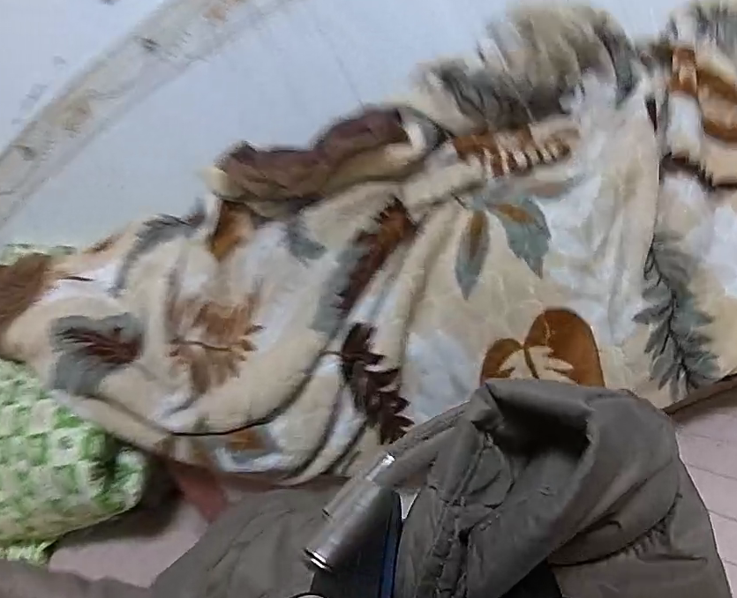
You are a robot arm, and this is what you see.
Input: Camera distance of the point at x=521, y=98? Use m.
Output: around 0.512 metres
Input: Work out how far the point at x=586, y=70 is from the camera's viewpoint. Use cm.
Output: around 49.6 centimetres
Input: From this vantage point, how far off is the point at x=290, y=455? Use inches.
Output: around 18.9 inches
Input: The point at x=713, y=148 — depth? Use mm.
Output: around 408 millimetres
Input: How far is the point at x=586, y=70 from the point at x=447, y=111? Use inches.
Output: around 6.0 inches
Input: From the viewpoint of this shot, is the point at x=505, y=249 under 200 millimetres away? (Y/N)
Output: N
